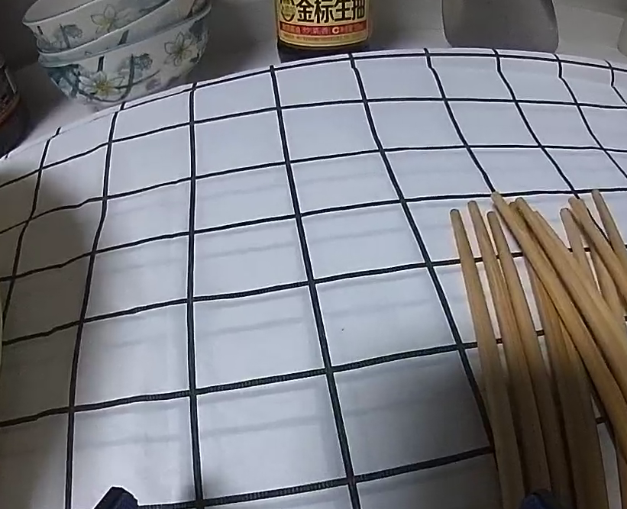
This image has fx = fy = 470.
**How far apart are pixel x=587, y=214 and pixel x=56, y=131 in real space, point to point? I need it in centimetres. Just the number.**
30.9

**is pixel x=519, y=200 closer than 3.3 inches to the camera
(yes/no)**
no

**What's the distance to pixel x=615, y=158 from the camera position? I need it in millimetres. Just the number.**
238

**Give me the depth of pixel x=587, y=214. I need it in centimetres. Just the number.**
20.0

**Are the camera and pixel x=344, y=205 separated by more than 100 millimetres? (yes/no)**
yes

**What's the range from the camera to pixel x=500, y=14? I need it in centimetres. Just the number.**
28.0

